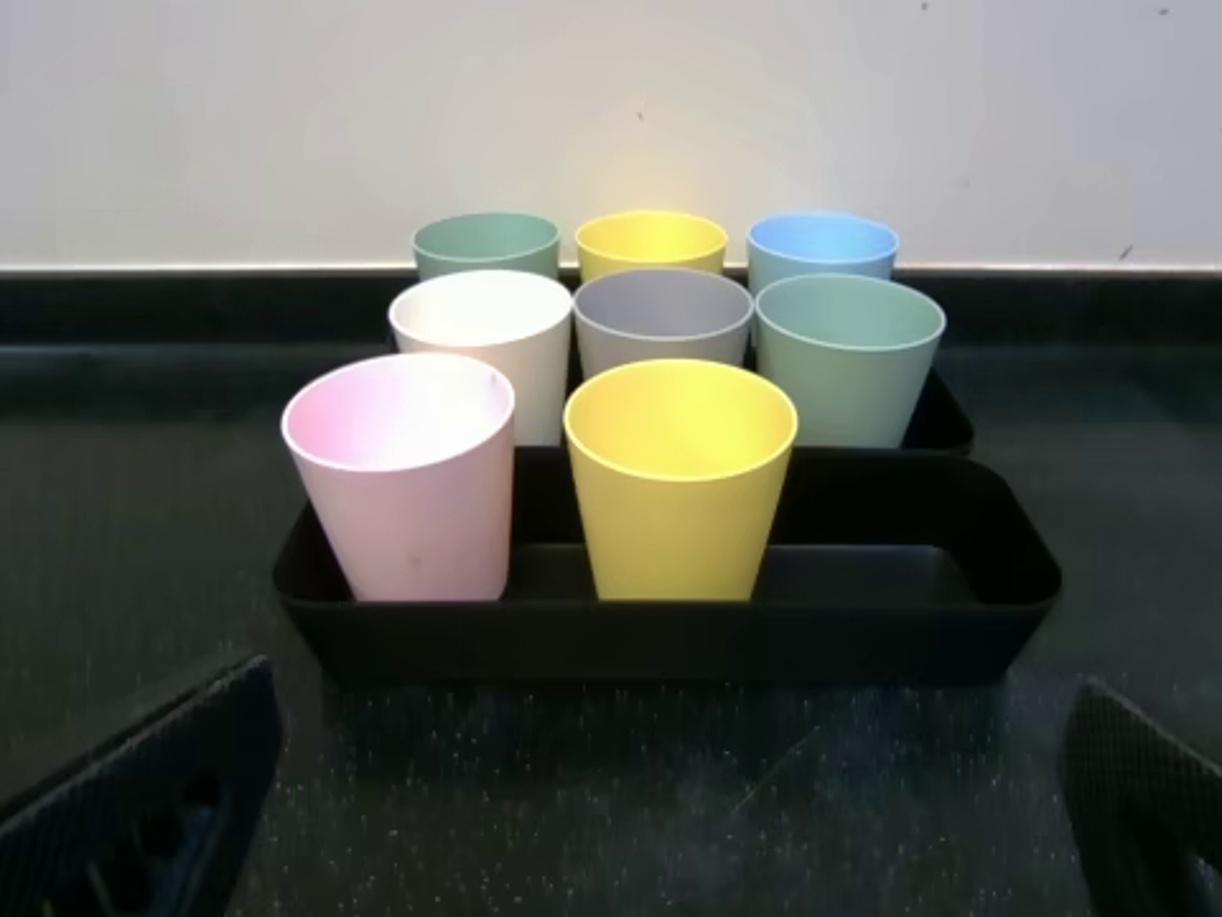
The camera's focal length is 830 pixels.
quick one: does the yellow cup near (681, 424) move right or left to get to the pale pink cup near (398, 424)?
Left.
Is the width of the pale pink cup near (398, 424) larger than 4 inches?
No.
What should the robot do to move the sage green cup near (879, 319) to where the pale pink cup near (398, 424) is? Give the distances along the camera's left/right, up/down and forward/back.
Left by 7.8 inches, down by 2.0 inches, back by 3.1 inches.
Relative to the sage green cup near (879, 319), how far left/right, up/down and forward/back is the black tray near (912, 576), using the camera's directions?
Right by 0.0 inches, down by 4.4 inches, back by 1.6 inches.
Does the yellow cup near (681, 424) span less than 5.7 inches in width?
Yes.
Going by the picture alone, is the black tray near (912, 576) up or down from the yellow cup near (681, 424)? One word.
Down.
